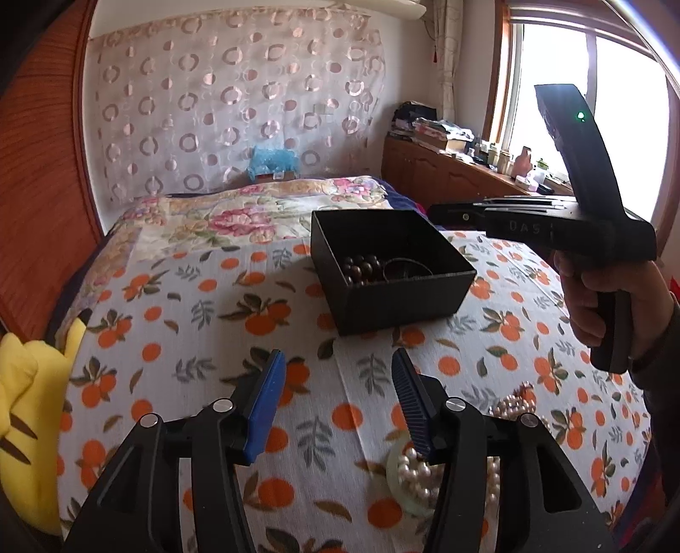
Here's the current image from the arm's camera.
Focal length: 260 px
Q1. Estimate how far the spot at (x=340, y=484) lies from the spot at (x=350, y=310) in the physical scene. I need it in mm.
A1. 125 mm.

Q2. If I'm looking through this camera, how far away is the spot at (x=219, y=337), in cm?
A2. 20.4 cm.

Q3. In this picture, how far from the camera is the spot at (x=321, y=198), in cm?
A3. 122.1 cm.

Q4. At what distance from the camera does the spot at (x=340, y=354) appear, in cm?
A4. 20.5 cm.

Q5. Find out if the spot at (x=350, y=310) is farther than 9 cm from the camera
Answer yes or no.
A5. Yes.

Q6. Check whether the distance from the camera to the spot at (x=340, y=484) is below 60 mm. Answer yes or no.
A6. No.

